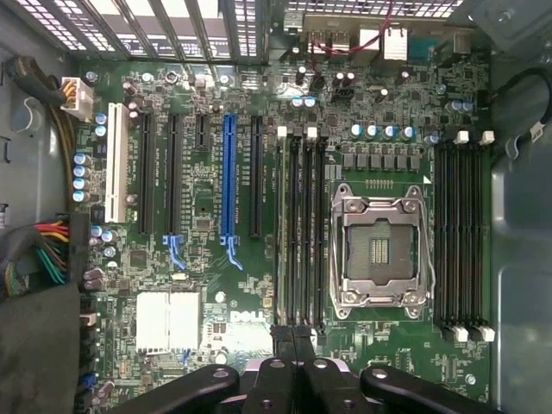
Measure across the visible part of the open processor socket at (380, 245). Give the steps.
True span ~ 8.3 cm
Edge pixels: (380, 198), (381, 307)
Span in the image = sqrt((381 - 380)**2 + (307 - 198)**2) = 109 px
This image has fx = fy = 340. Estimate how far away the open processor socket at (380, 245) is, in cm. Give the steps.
Distance from the camera = focal length * true span / span in the image = 340 * 8.3 / 109 = 25.9 cm
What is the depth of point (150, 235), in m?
0.254
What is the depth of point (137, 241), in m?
0.254
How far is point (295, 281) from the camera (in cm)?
25.7
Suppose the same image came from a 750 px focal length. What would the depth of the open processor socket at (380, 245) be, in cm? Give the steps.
Distance from the camera = focal length * true span / span in the image = 750 * 8.3 / 109 = 57.1 cm
